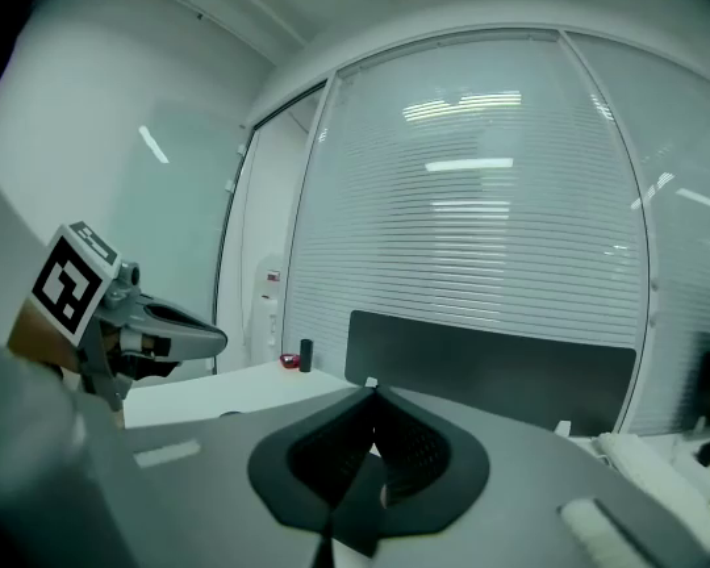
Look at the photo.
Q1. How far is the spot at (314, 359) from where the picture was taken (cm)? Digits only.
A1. 74.1

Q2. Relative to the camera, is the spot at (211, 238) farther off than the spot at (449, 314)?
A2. Yes

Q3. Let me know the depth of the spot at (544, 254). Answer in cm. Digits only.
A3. 36.0

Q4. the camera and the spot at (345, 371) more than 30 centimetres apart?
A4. Yes

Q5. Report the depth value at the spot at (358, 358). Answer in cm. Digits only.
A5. 59.0

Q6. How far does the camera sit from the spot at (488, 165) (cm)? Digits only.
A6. 44.8

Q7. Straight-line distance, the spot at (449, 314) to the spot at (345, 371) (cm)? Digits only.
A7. 37.2

